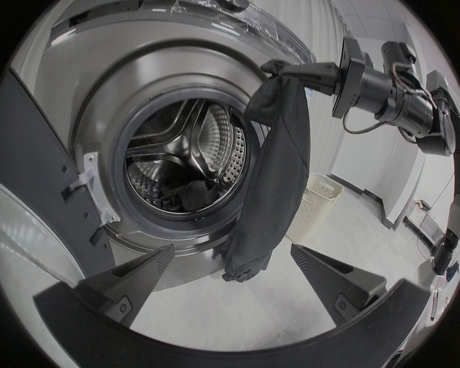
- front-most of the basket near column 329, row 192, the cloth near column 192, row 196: the cloth
